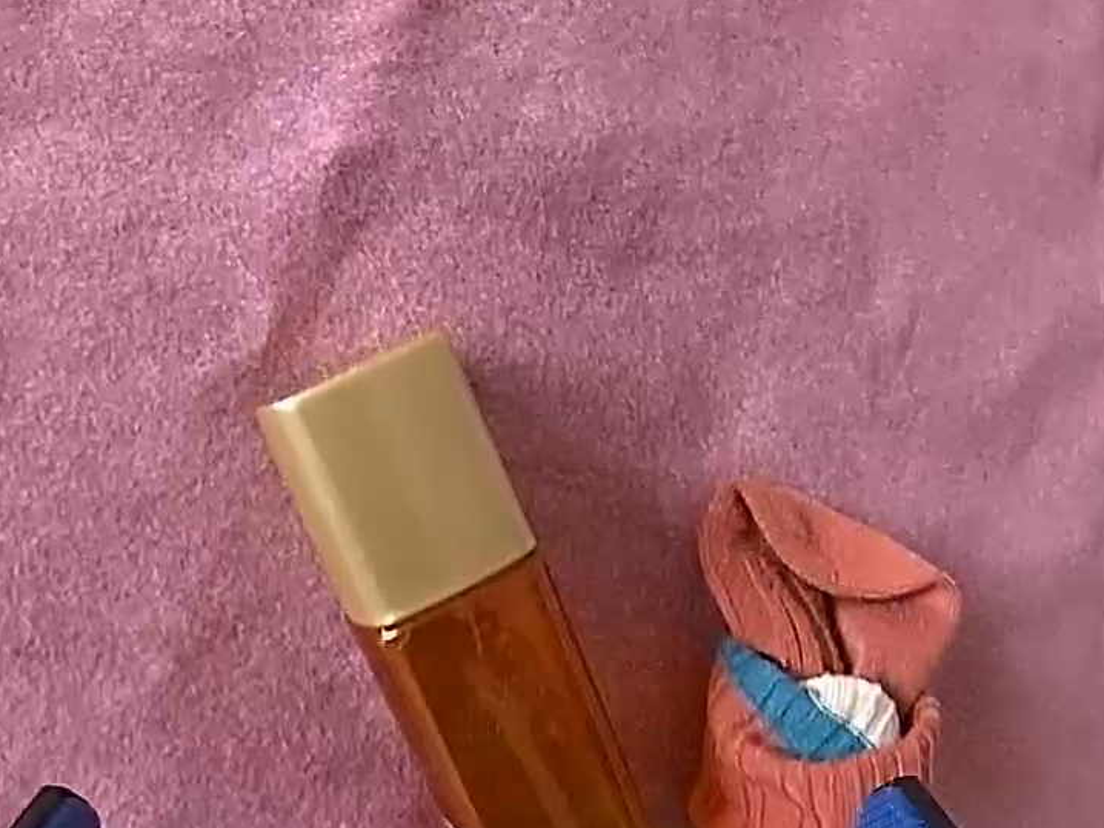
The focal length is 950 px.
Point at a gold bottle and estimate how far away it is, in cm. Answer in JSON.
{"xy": [394, 471], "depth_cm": 12.8}
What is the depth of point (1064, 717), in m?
0.24
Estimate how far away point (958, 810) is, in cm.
22.3
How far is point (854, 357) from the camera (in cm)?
19.2
